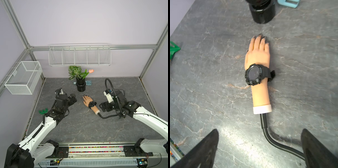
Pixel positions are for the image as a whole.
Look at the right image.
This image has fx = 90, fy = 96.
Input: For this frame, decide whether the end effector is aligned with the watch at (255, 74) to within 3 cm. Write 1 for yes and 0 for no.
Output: 1
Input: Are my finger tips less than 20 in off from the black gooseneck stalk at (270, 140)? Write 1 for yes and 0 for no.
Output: 1
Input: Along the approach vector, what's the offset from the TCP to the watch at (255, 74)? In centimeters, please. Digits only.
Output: 16.0
